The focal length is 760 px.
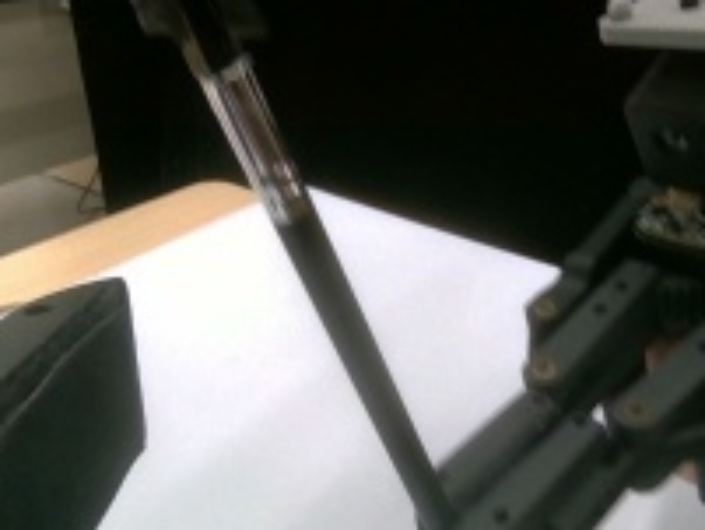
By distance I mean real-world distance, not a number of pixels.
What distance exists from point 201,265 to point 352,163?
35.82 inches

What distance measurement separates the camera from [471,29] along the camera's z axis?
1147mm

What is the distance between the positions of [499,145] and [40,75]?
41.12 inches

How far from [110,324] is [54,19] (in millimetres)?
1767

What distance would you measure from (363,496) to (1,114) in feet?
5.07

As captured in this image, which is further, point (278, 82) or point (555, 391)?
point (278, 82)

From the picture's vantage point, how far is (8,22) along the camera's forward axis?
5.194 ft

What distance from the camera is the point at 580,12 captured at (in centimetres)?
103.1

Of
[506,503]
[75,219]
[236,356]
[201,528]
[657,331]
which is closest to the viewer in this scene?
[506,503]

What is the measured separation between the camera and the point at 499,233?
49.41 inches

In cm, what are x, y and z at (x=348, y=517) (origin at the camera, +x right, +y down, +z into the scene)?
(-0.1, 10.7, 32.4)

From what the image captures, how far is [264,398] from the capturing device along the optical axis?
0.39 meters

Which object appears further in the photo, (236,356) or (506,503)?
(236,356)

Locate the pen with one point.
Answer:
(341, 310)

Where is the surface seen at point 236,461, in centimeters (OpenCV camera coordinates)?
(-5.2, 8.9, 35.3)

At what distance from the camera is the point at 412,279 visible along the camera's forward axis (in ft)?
1.66

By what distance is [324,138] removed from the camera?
1.42m

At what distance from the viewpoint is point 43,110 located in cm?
171.3
